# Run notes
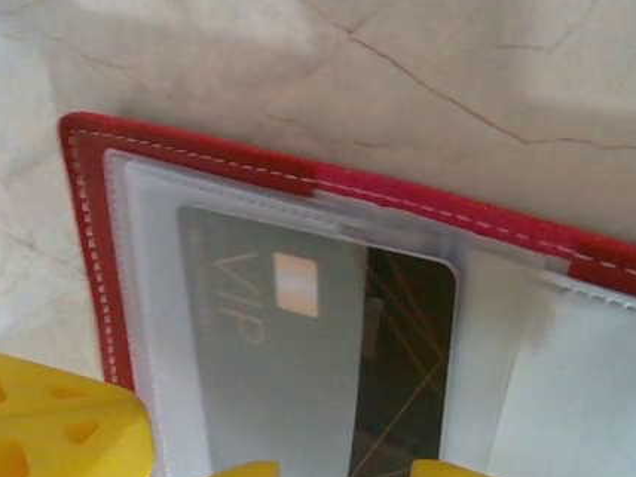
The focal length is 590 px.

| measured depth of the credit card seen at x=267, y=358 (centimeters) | 12 |
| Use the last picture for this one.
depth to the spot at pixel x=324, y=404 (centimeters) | 11 |
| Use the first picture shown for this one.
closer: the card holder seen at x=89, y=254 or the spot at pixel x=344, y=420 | spot at pixel x=344, y=420 |
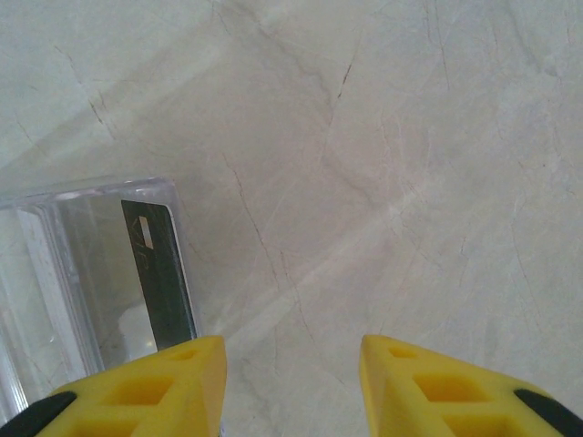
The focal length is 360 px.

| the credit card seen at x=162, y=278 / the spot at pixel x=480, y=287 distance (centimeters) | 19 |
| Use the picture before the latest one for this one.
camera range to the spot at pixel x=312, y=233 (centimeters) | 10 |
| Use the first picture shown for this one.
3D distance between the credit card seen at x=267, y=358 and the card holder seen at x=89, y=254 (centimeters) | 5 |
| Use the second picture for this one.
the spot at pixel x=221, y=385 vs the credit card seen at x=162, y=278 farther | credit card seen at x=162, y=278 |
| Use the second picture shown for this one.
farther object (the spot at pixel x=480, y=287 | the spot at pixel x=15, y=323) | spot at pixel x=480, y=287 |
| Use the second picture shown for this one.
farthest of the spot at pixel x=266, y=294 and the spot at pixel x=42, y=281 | spot at pixel x=266, y=294 |
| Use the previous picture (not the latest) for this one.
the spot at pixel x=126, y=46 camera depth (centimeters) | 11 |
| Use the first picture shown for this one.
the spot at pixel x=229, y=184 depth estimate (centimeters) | 11 |
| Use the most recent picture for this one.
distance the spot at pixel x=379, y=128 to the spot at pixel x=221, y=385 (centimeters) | 15 |
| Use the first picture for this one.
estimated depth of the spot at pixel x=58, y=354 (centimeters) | 18 |
